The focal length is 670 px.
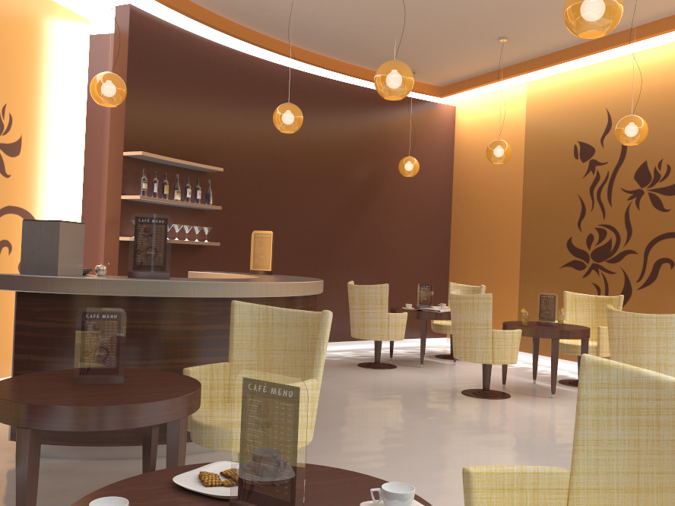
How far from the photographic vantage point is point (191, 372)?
348cm

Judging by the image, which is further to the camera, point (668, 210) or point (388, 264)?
point (388, 264)

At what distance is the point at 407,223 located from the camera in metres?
10.3

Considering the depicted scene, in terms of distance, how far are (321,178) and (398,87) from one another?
14.7 ft

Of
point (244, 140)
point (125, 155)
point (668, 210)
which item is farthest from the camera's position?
point (244, 140)

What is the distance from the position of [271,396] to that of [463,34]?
287 inches

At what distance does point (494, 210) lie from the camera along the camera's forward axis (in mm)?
9903

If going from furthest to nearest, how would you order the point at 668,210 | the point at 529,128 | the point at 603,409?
1. the point at 529,128
2. the point at 668,210
3. the point at 603,409

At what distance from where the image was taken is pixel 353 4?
7184mm

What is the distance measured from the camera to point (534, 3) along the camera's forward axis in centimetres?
694

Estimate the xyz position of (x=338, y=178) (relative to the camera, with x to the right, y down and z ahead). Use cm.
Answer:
(2, -105, 955)

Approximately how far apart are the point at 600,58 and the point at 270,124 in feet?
13.7

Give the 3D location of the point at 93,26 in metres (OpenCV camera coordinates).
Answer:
(-2.85, -2.65, 7.90)

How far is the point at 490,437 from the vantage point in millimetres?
4997

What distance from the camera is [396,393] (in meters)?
6.49

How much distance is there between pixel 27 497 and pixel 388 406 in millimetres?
3747

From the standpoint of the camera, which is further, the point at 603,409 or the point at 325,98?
the point at 325,98

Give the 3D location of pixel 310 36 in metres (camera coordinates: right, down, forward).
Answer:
(-0.33, -2.66, 8.28)

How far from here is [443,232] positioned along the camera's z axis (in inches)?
420

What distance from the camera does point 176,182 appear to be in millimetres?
7426

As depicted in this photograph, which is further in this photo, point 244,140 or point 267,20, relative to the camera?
point 244,140

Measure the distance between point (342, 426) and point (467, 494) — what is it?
3256 mm

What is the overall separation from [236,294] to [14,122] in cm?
362
